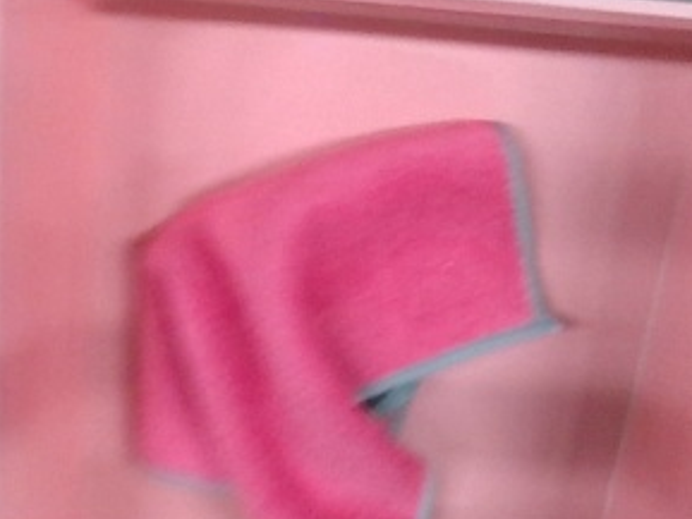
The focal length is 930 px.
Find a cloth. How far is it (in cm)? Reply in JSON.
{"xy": [334, 364], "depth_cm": 34.3}
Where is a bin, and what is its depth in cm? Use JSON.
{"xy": [22, 426], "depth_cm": 31.9}
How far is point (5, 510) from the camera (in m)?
0.309
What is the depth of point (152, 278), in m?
0.357
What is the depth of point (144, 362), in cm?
37.3
